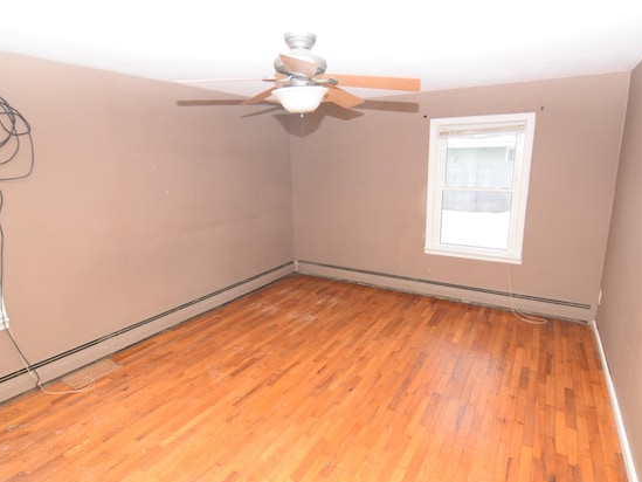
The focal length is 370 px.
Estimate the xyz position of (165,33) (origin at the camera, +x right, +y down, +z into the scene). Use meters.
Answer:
(-0.91, -1.22, 2.21)

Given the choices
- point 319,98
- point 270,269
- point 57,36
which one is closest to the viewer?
point 319,98

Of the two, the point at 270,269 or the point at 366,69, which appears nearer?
the point at 366,69

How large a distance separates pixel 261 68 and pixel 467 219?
2712 mm

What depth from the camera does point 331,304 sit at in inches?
168

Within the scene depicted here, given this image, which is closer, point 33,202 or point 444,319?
point 33,202

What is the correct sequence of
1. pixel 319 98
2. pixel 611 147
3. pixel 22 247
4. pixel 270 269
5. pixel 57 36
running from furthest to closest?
pixel 270 269 > pixel 611 147 > pixel 22 247 > pixel 57 36 > pixel 319 98

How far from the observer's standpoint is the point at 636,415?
6.29 ft

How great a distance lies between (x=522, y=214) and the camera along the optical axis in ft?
12.2

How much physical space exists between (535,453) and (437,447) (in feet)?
1.78

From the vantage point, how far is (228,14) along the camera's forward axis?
6.31ft

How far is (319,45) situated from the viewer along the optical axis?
2.37m

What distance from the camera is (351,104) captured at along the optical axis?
234 centimetres

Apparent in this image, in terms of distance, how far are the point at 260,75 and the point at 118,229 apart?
5.87 ft

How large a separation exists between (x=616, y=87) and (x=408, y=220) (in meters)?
2.29

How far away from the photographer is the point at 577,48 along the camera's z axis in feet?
8.06

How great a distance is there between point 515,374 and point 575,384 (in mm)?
407

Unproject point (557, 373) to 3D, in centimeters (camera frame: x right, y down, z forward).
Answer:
(184, 103, 277)

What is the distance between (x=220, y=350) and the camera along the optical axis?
10.8 feet

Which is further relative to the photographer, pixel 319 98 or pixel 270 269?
pixel 270 269

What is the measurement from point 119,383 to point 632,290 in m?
3.67

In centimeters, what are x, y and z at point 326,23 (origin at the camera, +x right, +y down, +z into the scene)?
(4, -118, 201)

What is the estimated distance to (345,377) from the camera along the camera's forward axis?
2.84 meters
